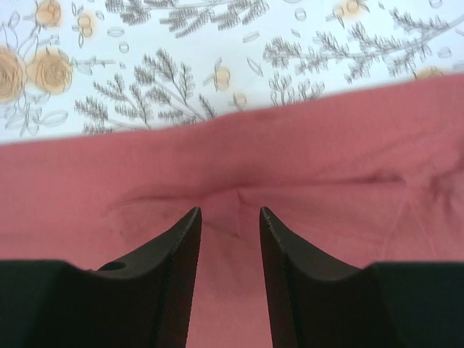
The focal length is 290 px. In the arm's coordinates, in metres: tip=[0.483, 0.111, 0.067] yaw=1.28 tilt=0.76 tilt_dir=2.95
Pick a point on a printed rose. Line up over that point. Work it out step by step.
Printed rose: at (13, 76)
Going straight down, the gripper lands at: (237, 197)
Gap right in the picture ≈ -0.158 m
Gap up in the picture ≈ 0.084 m
Picture right, in the arm's axes = (cos(yaw), sin(yaw)) = (cos(1.28), sin(1.28)) = (0.287, 0.958)
Picture up, in the arm's axes = (-sin(yaw), cos(yaw)) = (-0.958, 0.287)
Move = gap right × picture right + gap up × picture up = -0.158 × (0.287, 0.958) + 0.084 × (-0.958, 0.287) = (-0.126, -0.127) m
Target = tip + move = (0.483, 0.111) + (-0.126, -0.127) = (0.357, -0.016) m
Distance to move = √((-0.126)² + (-0.127)²) = 0.179 m
Lined up to begin with (within 0.02 m)? 0.179 ≥ 0.02, so no
